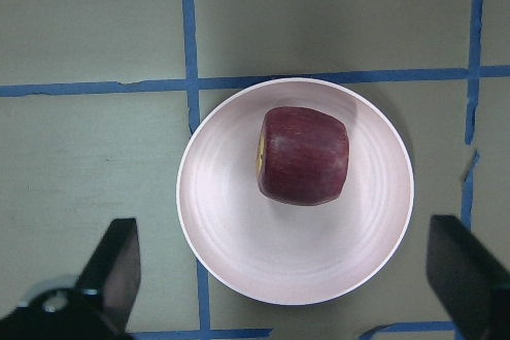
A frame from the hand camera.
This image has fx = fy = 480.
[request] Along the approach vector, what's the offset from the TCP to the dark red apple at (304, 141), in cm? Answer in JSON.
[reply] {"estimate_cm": 18.5}
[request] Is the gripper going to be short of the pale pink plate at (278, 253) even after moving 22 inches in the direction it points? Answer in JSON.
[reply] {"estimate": false}
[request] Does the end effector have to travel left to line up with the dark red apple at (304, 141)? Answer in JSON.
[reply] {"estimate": false}
